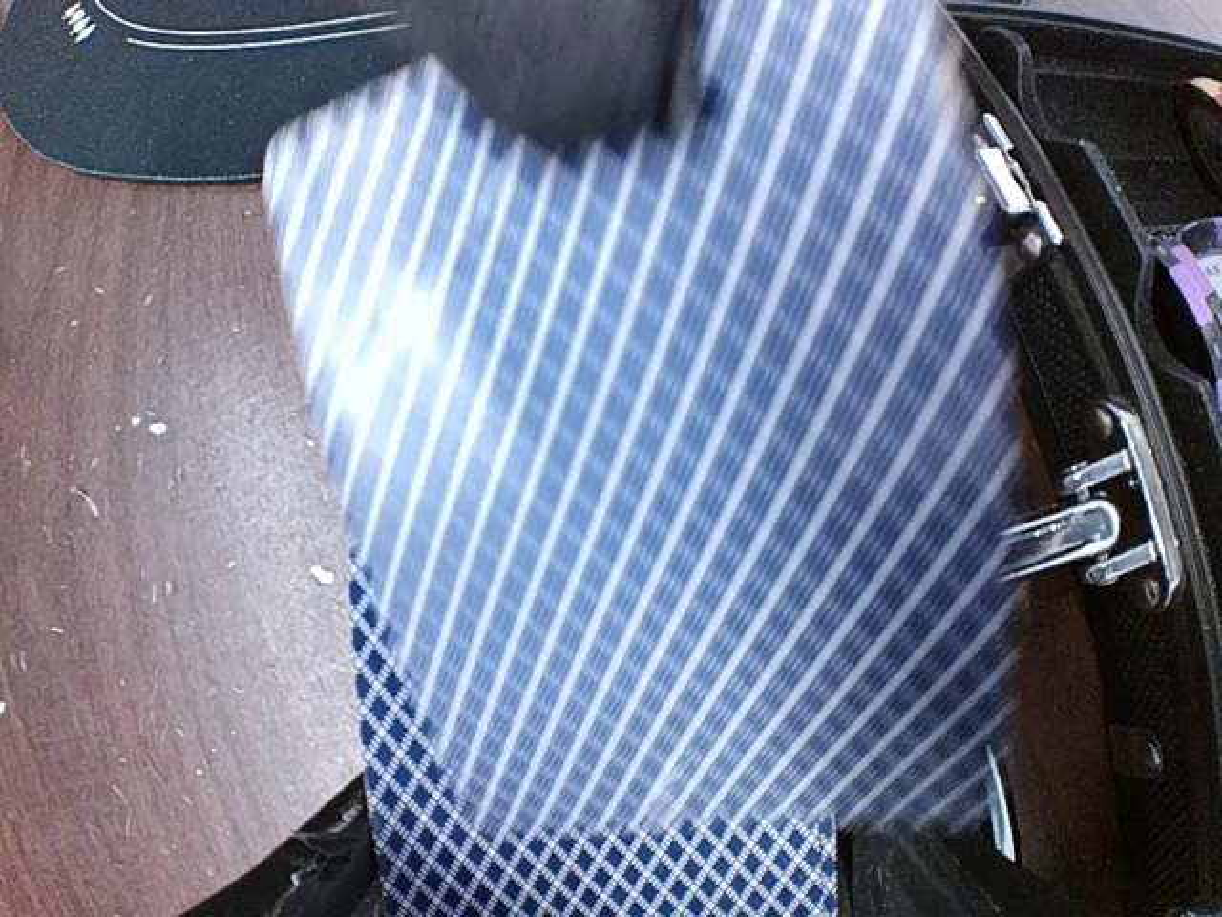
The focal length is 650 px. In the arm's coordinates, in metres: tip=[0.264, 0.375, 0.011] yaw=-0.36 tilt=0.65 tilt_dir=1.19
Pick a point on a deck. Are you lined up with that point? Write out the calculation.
Deck: at (592, 875)
Spot straight below the gripper: (630, 802)
Offset right in the picture ≈ -0.005 m
Offset up in the picture ≈ -0.005 m
Picture right, in the arm's axes = (cos(yaw), sin(yaw)) = (cos(-0.36), sin(-0.36)) = (0.936, -0.352)
Picture up, in the arm's axes = (-sin(yaw), cos(yaw)) = (0.352, 0.936)
Move = offset right × picture right + offset up × picture up = -0.005 × (0.936, -0.352) + (-0.005) × (0.352, 0.936) = (-0.006, -0.003) m
New position = tip + move = (0.264, 0.375) + (-0.006, -0.003) = (0.258, 0.372) m
Length of the move = √((-0.006)² + (-0.003)²) = 0.007 m
Lined up (within 0.02 m)? 0.007 < 0.02, so yes
